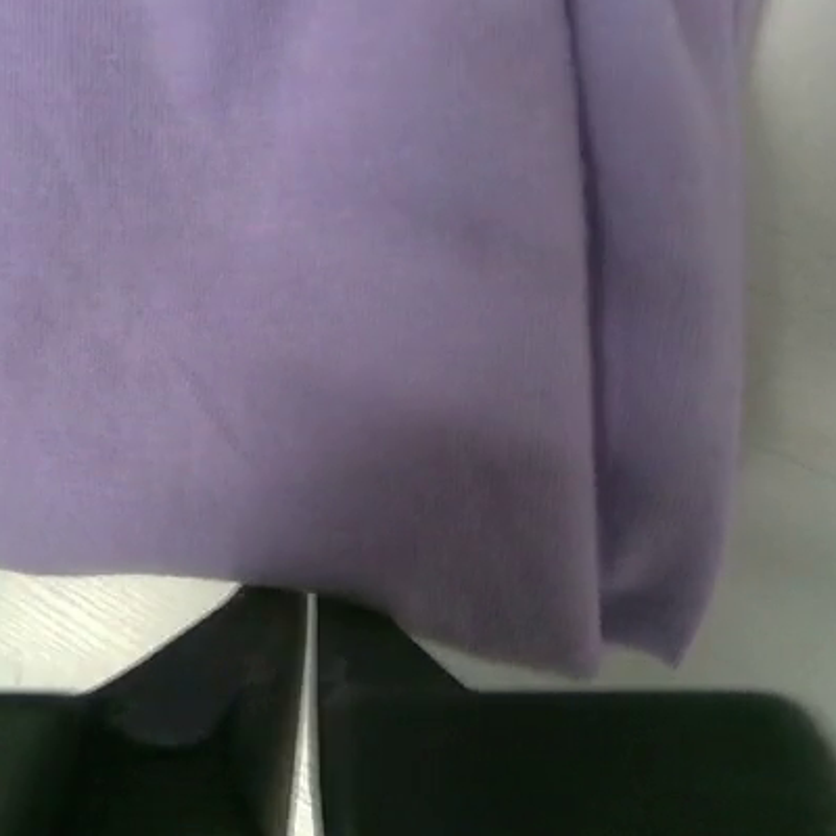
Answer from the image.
Query: Determine whether the gripper is lined up with the lavender cloth at (x=306, y=272) to a tolerance of 26 mm.
a: No b: Yes
Result: a
Query: How far forward must the end effector still travel before its fingertips come level with the lavender cloth at (x=306, y=272)? Roughly is fine.
Result: 18 mm
